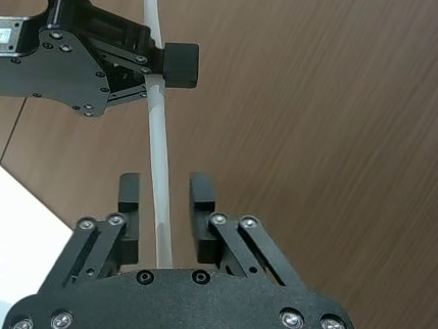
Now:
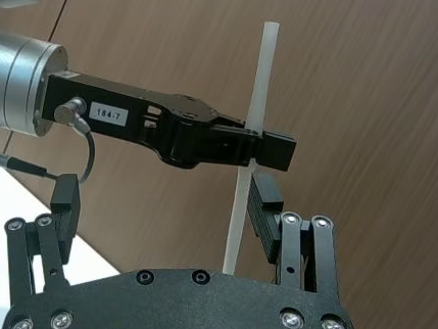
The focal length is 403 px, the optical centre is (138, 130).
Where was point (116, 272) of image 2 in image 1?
hidden
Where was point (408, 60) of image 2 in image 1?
[409, 61]
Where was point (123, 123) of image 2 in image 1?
moved
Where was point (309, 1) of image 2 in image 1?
[310, 2]
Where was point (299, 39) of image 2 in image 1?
[299, 40]
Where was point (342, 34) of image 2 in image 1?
[342, 35]
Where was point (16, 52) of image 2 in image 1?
moved
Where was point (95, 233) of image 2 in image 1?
hidden
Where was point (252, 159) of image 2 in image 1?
moved
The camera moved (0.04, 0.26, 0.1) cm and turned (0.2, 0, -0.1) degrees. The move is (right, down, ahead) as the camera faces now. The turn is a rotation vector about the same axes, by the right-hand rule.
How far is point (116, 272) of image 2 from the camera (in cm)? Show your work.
Match in image 1: hidden, so can't triangulate
Depth by eye: about 58.3 cm
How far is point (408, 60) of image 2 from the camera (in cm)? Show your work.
Match in image 1: (409, 61)
Lens distortion: small
Without the rotation = (409, 61) rotated by (-0.2, 0, 0.1) degrees = (409, 63)
Parallax in y = 63 - 60 = 3 px, too small to triangulate
Depth by eye: about 40.9 cm
